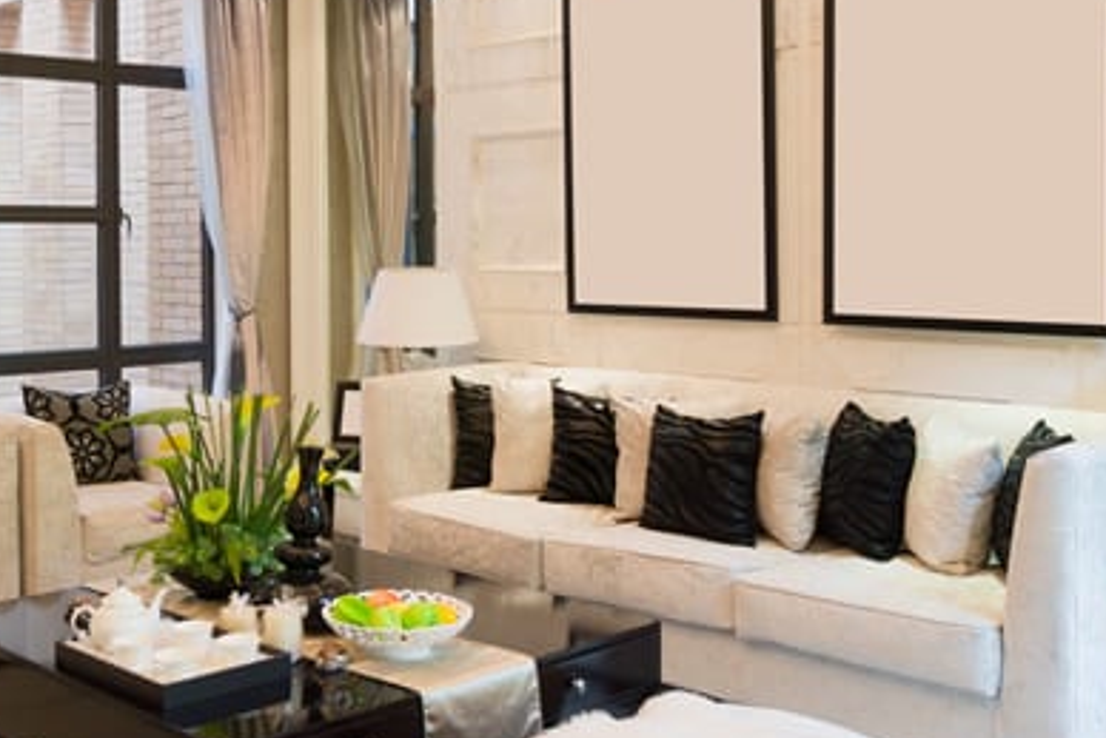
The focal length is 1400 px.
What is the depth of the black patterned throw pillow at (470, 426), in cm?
496.5
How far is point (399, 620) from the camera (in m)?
2.99
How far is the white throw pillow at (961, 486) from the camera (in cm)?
364.8
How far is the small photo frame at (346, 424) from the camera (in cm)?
605.5
